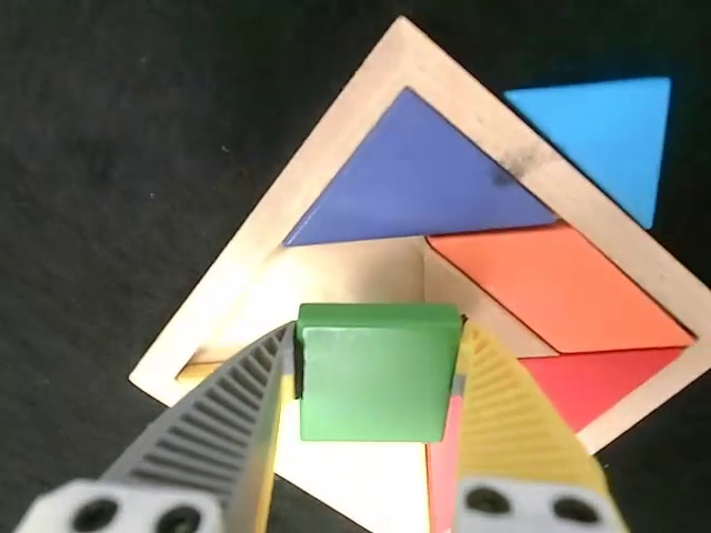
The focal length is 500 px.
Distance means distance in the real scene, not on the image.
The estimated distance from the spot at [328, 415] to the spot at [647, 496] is 0.117 metres.
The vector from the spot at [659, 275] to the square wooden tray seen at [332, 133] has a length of 0.089 metres.
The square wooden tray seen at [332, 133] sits 0.115 metres from the camera.
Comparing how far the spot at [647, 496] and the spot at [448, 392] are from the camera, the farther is the spot at [647, 496].
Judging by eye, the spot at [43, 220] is 0.132 metres from the camera.
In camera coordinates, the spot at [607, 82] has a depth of 0.113 metres.
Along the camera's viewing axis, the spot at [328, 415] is 0.120 metres out.
